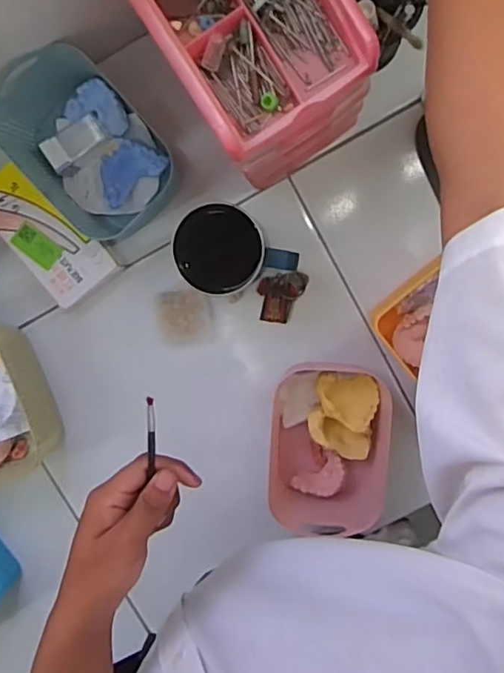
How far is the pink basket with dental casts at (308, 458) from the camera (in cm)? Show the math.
Opposite edges: (329, 363), (329, 536)
True size: about 18.5 cm
Apparent size = 536 - 363 = 173 px
Focal length: about 570 px
Depth = focal length * true size / apparent size = 570 * 18.5 / 173 = 61.0 cm
